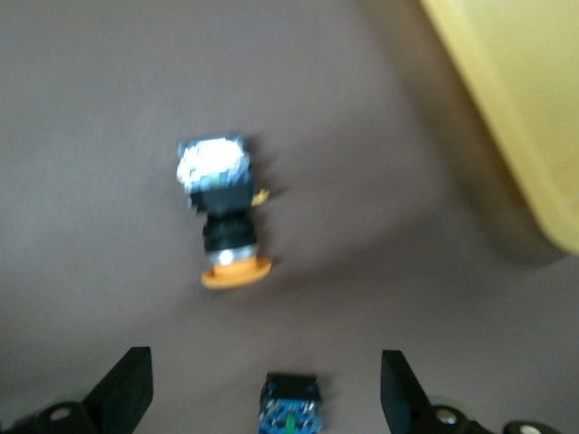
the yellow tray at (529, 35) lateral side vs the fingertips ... right
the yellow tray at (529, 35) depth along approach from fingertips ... 7.3 centimeters
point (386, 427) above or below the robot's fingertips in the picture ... below
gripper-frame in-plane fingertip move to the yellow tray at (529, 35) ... right 14.5 centimeters / up 15.4 centimeters
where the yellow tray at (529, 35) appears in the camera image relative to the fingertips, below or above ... above
